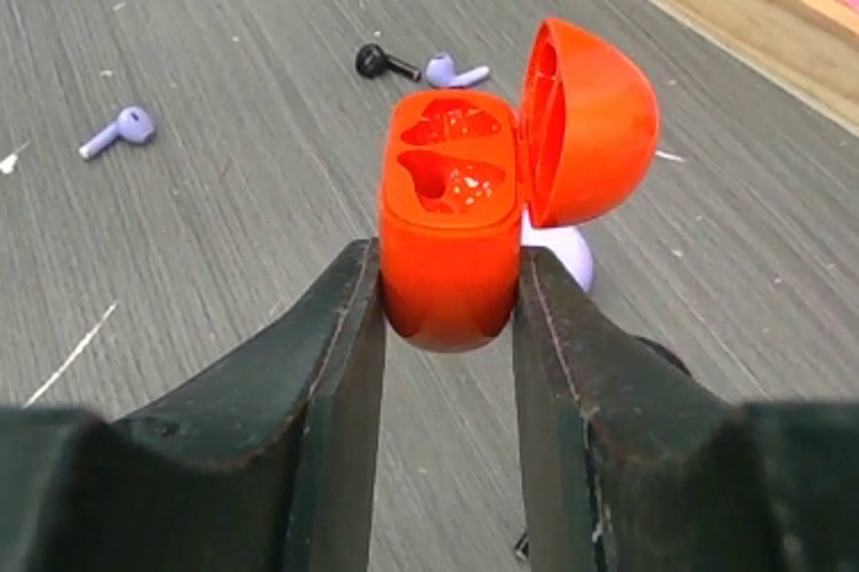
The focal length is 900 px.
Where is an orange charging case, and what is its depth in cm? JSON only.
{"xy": [465, 162], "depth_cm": 13.1}
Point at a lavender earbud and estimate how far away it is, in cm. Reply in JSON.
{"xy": [133, 124], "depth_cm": 39.4}
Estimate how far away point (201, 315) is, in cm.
33.6
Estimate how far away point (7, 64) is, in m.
0.432
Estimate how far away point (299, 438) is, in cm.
7.6
